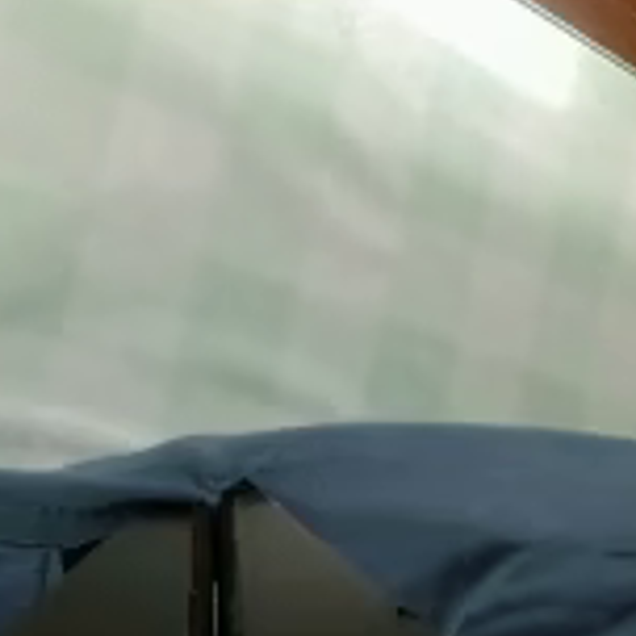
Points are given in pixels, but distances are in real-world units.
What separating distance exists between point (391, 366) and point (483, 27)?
132 millimetres

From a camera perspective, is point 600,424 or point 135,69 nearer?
point 135,69

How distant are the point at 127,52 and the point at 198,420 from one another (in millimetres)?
113

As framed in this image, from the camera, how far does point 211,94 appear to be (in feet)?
1.028

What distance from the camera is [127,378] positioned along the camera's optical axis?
296 millimetres

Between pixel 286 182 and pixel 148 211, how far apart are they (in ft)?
0.169

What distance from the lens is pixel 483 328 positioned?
385mm

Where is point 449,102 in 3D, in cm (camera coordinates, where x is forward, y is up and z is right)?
(37.1, 7.8, 4.7)

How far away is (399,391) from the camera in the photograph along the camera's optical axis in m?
0.360

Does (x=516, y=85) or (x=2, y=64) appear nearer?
(x=2, y=64)

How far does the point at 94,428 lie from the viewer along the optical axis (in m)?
0.289

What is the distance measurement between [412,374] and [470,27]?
0.426 ft

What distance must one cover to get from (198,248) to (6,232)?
2.43 inches

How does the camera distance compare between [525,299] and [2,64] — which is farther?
[525,299]

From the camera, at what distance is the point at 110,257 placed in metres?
0.293

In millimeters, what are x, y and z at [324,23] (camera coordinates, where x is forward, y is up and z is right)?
(338, 98, 2)

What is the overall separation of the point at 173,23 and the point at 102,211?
0.063 meters

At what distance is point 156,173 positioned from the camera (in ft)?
0.992

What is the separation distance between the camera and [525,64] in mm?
396

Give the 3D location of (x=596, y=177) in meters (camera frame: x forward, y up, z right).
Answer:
(0.419, 0.056, 0.112)

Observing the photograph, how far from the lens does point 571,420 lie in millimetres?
414
